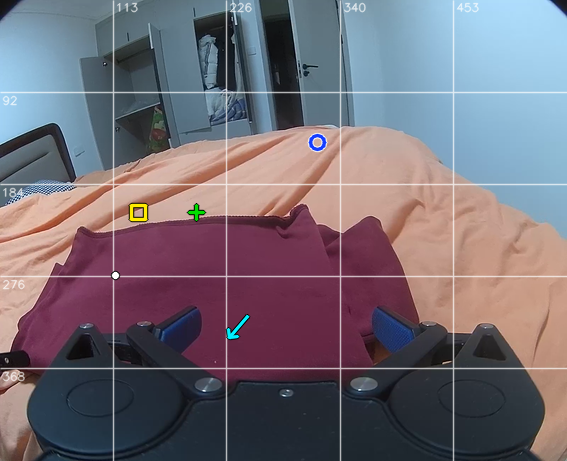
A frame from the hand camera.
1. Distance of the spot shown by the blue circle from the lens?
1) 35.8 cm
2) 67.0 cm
2
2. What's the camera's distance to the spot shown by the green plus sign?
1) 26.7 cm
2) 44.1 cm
2
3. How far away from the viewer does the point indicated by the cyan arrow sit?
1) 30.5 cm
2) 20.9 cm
2
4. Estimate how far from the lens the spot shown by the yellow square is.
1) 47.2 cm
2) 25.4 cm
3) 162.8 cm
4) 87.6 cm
1
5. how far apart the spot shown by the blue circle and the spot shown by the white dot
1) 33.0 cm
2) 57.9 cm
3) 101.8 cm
2
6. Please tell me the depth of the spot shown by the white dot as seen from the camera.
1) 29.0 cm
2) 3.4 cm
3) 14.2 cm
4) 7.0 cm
1
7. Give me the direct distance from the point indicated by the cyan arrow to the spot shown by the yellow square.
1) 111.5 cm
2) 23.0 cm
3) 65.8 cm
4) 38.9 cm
4
